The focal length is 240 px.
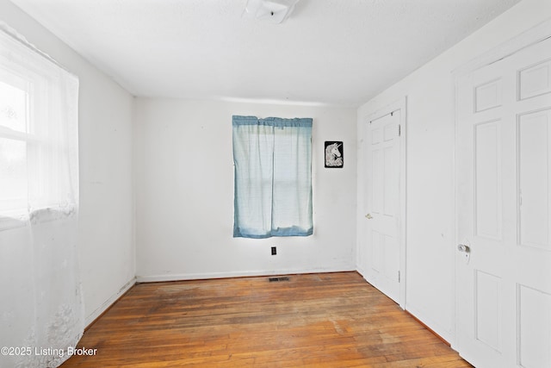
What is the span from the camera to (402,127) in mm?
2570

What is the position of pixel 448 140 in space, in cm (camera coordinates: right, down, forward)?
(144, -36, 200)

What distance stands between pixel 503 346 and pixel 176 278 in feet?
10.8

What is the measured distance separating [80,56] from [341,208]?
342 cm

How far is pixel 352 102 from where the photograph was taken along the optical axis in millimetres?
3342

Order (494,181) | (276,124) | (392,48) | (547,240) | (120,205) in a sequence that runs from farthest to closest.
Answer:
1. (276,124)
2. (120,205)
3. (392,48)
4. (494,181)
5. (547,240)

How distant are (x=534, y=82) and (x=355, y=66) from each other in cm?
130

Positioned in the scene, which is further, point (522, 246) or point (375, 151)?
point (375, 151)

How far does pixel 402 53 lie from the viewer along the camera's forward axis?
2.08 m

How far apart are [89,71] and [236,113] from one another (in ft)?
5.33

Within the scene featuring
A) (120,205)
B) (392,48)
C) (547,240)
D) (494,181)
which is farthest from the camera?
(120,205)

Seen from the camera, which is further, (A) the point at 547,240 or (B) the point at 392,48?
(B) the point at 392,48

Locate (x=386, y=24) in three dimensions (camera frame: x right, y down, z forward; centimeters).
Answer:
(77, -111, 168)

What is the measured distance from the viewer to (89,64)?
2250 millimetres

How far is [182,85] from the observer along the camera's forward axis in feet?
9.11

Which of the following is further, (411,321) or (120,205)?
(120,205)

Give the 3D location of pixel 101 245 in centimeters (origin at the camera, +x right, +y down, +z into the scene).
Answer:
(-176, 62, 243)

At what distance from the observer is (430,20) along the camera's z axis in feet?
5.36

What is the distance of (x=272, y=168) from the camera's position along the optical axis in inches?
132

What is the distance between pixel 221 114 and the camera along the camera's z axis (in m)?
3.33

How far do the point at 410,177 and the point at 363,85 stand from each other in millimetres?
1173

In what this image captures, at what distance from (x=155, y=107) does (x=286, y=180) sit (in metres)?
2.02

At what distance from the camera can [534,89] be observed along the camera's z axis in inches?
54.8
